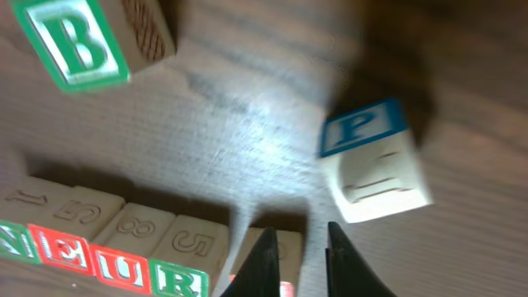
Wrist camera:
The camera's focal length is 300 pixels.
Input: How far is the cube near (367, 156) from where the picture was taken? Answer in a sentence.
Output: From the viewpoint of this photo, the cube near (367, 156) is 9.6cm away.
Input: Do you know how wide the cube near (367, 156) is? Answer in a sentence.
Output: The cube near (367, 156) has a width of 2.9cm.
